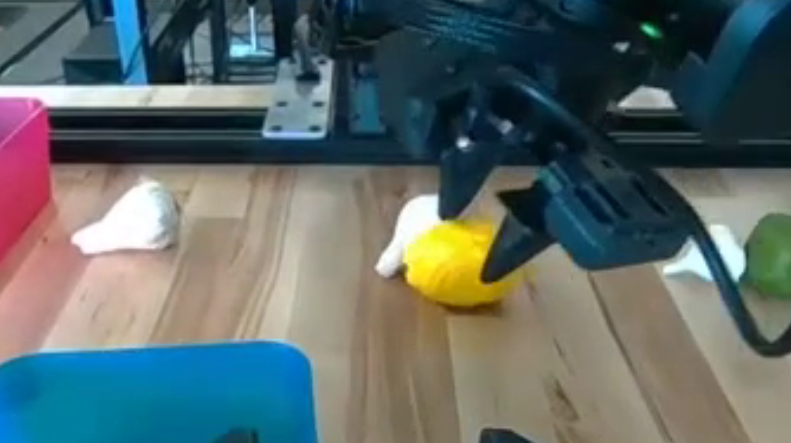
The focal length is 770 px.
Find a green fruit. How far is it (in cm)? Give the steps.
Position in the image: (773, 247)
Opposite edges: (773, 297), (779, 214)
Apparent size = √((779 − 773)² + (297 − 214)²) = 83 px
True size ≈ 4.7 cm
Depth = focal length × true size / apparent size = 770 × 4.7 / 83 = 43.6 cm
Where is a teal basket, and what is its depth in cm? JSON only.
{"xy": [91, 420], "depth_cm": 31.8}
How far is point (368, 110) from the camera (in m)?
0.586
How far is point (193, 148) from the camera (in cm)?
60.7
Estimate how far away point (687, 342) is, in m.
0.408
